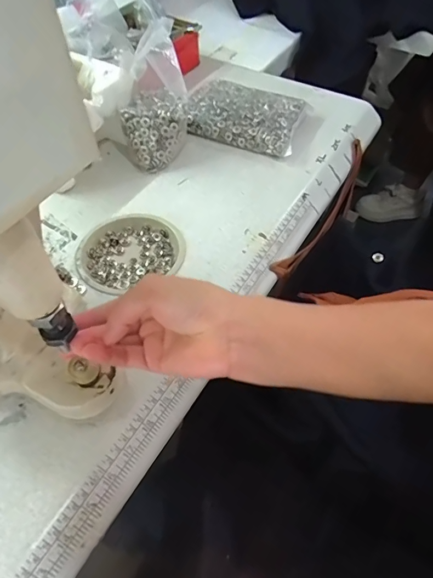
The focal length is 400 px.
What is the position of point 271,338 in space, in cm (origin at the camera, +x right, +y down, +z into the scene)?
(3.5, 3.2, 25.9)

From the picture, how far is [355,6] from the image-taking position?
783mm

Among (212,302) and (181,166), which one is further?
(181,166)

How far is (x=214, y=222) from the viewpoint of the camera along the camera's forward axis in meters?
0.491

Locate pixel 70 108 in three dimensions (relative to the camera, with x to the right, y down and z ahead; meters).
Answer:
(-0.067, -0.083, 0.185)

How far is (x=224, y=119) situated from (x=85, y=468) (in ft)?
1.546

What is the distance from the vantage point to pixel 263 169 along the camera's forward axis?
0.548 metres

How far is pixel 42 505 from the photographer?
31.0 cm

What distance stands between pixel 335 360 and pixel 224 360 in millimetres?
77

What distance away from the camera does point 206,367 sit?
0.262 m

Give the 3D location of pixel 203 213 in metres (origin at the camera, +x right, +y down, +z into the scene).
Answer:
(-0.016, -0.093, 0.500)

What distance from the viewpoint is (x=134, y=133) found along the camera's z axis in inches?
20.47

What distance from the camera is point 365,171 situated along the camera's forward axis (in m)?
1.570

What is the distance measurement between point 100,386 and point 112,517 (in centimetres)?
10.4

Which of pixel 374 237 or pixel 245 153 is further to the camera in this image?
pixel 374 237

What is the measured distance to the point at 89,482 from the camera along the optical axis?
323 millimetres

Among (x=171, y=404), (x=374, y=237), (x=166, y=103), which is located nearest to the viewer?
(x=171, y=404)

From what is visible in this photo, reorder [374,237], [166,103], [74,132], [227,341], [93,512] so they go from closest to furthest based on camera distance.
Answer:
[74,132], [227,341], [93,512], [166,103], [374,237]

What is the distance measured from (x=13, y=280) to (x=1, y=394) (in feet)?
0.620

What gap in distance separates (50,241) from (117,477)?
280 millimetres

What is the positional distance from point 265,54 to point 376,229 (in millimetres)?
820

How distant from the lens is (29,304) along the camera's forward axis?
234mm

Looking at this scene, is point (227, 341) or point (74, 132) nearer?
point (74, 132)
